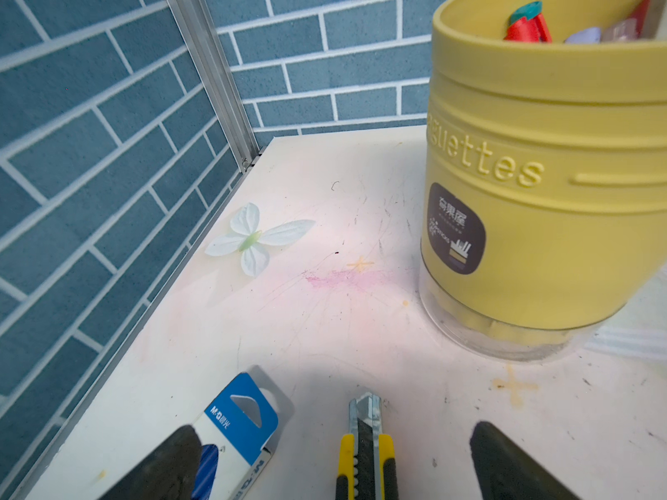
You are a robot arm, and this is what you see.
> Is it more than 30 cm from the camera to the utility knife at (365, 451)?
No
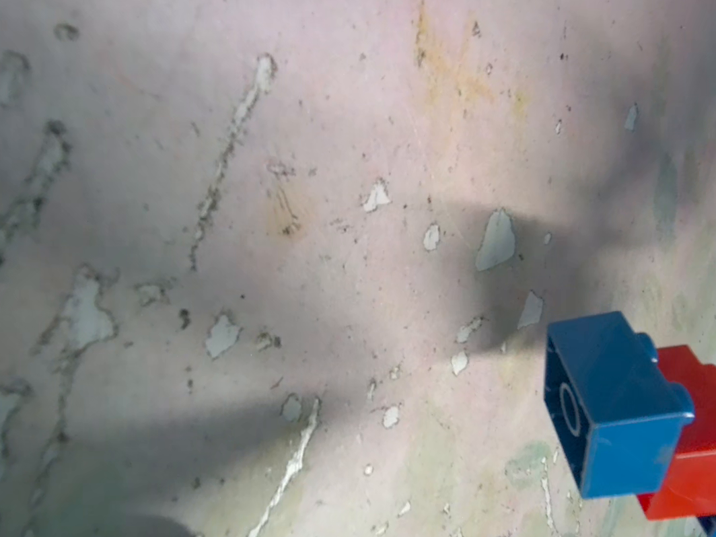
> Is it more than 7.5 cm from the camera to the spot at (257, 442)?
Yes
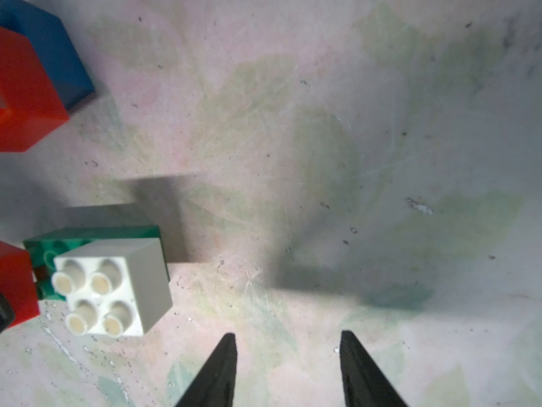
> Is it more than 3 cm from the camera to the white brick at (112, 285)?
Yes
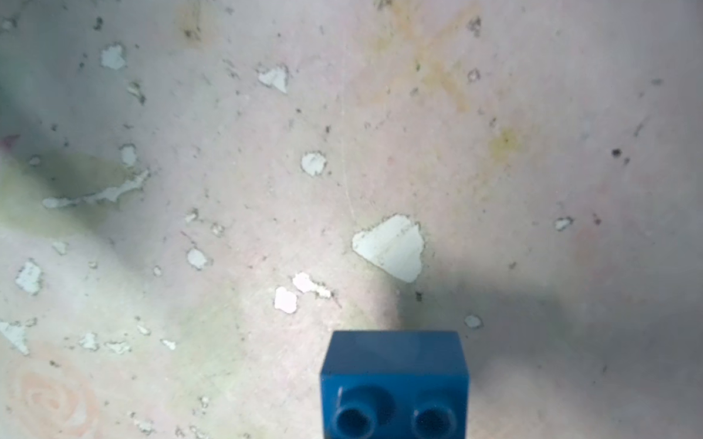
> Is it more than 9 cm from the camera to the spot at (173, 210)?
Yes
